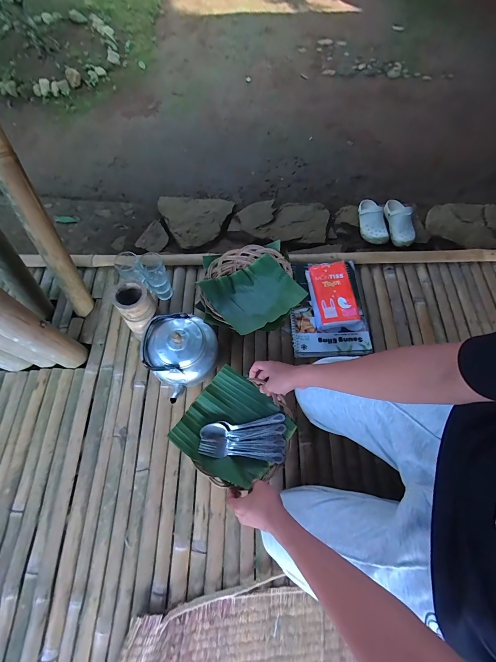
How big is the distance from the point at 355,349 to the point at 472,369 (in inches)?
18.07

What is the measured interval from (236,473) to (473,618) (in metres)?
0.400

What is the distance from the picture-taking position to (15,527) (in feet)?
2.123

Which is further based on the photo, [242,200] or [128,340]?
[242,200]

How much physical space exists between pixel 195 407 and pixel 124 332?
334 millimetres

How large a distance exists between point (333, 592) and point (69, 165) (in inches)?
94.45

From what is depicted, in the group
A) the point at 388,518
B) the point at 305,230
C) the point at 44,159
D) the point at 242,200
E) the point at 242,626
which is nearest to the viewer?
the point at 388,518

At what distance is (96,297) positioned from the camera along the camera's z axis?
0.880m

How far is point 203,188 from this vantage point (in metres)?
1.628

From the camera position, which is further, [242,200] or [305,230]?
[242,200]

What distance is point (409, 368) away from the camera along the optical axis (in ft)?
1.304

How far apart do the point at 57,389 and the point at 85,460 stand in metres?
0.201

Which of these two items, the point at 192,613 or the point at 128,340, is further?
the point at 128,340

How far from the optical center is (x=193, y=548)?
635 millimetres

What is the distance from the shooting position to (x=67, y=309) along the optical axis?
0.857 metres

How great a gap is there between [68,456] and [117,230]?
1161mm

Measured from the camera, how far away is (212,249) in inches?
53.73

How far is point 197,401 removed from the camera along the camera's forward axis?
0.664 meters

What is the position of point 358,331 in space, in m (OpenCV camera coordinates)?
(0.314, 0.001, 0.801)

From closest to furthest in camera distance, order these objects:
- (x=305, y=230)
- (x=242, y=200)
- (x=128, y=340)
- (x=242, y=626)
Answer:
(x=242, y=626) → (x=128, y=340) → (x=305, y=230) → (x=242, y=200)

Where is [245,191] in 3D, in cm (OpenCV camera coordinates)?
(-1.7, -80.7, 163.1)

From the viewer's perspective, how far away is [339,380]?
1.596ft

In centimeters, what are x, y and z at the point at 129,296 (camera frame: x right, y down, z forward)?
(-28.2, -8.3, 67.5)
